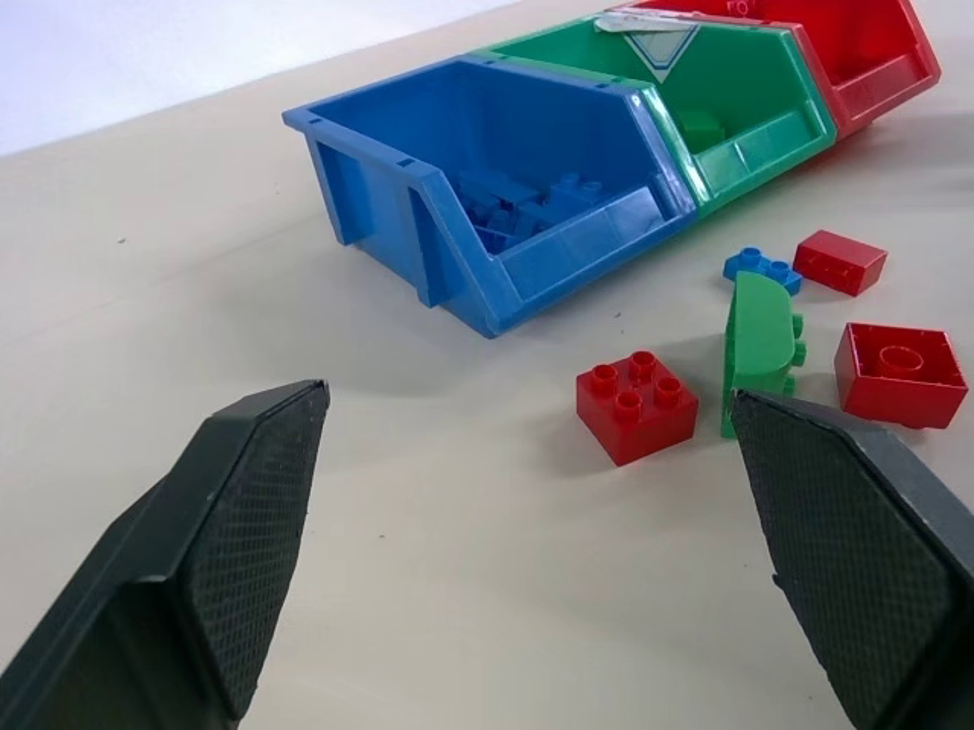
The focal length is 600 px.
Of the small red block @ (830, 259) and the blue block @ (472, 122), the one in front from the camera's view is the small red block.
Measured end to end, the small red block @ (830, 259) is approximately 3.6 cm.
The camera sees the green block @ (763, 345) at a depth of 20.1 cm.
